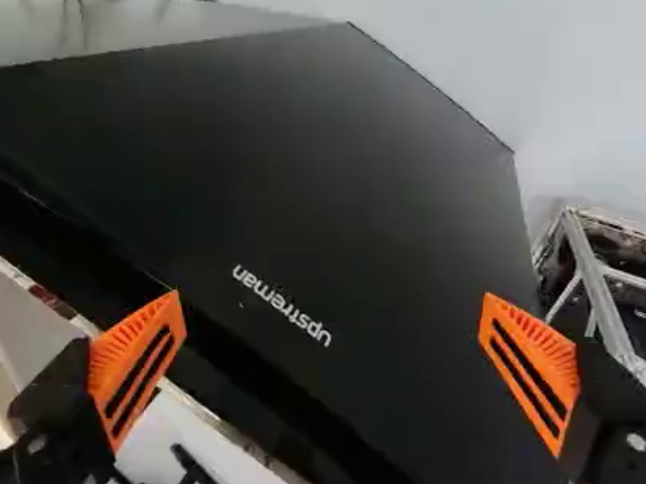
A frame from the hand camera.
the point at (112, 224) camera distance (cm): 19.3
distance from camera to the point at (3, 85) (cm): 21.6
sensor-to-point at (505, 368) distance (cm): 15.6
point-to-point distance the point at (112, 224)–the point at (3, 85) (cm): 11.8
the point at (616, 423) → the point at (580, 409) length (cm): 1.2
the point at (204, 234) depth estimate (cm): 21.8
